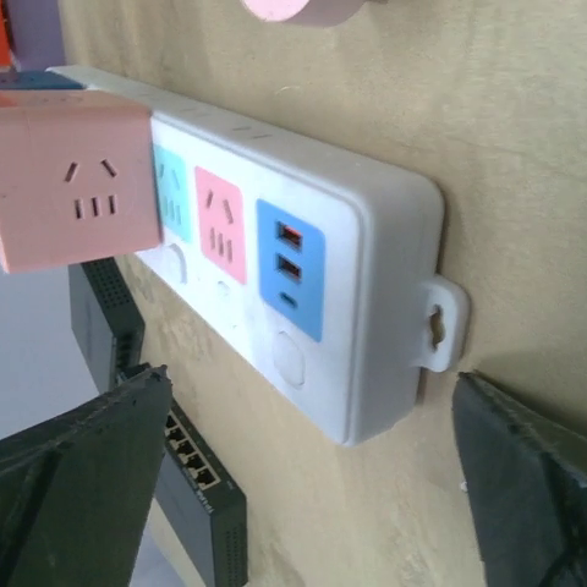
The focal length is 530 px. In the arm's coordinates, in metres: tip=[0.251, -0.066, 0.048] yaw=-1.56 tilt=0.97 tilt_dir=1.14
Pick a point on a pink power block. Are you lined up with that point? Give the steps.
Pink power block: pixel (64, 141)
Spot straight below the gripper: (324, 378)
Error right in the picture ≈ -0.113 m
Error up in the picture ≈ 0.053 m
Picture right, in the arm's axes = (cos(yaw), sin(yaw)) = (cos(-1.56), sin(-1.56)) = (0.011, -1.000)
Picture up, in the arm's axes = (-sin(yaw), cos(yaw)) = (1.000, 0.011)
Move = error right * picture right + error up * picture up = -0.113 * (0.011, -1.000) + 0.053 * (1.000, 0.011) = (0.052, 0.114) m
New position = tip + move = (0.251, -0.066) + (0.052, 0.114) = (0.303, 0.048) m
Length of the move = sqrt(0.052^2 + 0.114^2) = 0.125 m
Lined up (within 0.02 m)? 0.125 >= 0.02, so no
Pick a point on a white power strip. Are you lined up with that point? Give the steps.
White power strip: pixel (295, 256)
Spot straight below the gripper: (324, 378)
Error right in the picture ≈ -0.014 m
Error up in the picture ≈ 0.034 m
Picture right, in the arm's axes = (cos(yaw), sin(yaw)) = (cos(-1.56), sin(-1.56)) = (0.011, -1.000)
Picture up, in the arm's axes = (-sin(yaw), cos(yaw)) = (1.000, 0.011)
Move = error right * picture right + error up * picture up = -0.014 * (0.011, -1.000) + 0.034 * (1.000, 0.011) = (0.034, 0.014) m
New position = tip + move = (0.251, -0.066) + (0.034, 0.014) = (0.285, -0.052) m
Length of the move = sqrt(0.034^2 + 0.014^2) = 0.037 m
Lined up (within 0.02 m)? 0.037 >= 0.02, so no
